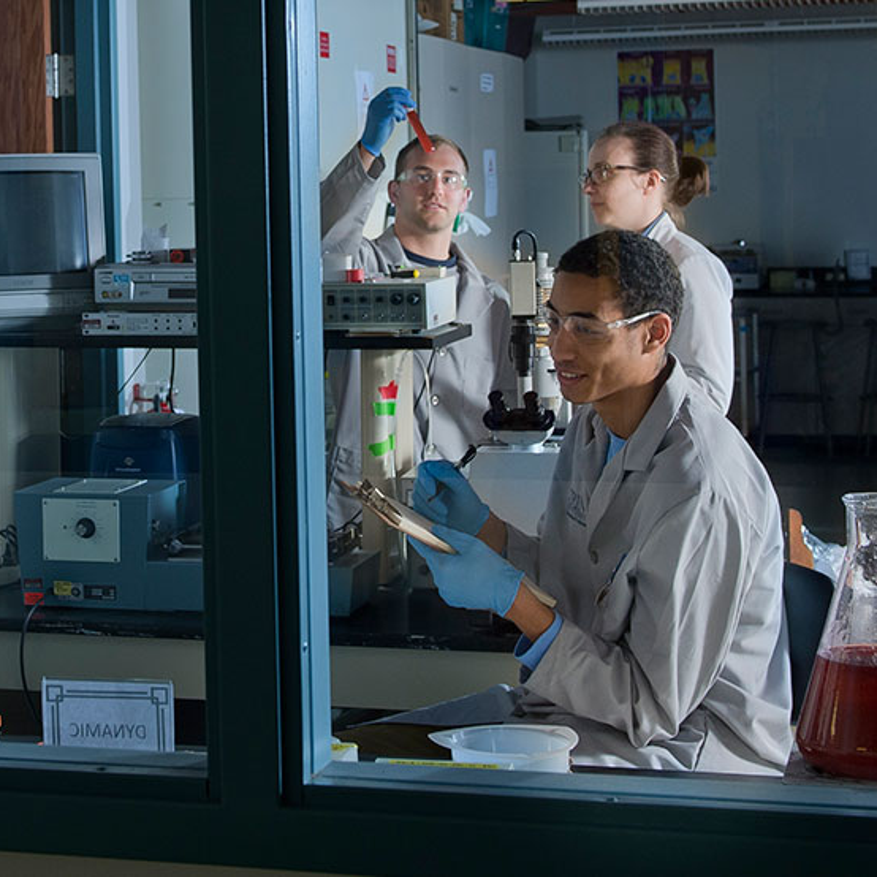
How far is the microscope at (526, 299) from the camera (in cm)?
242.0
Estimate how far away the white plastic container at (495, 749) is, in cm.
156.7
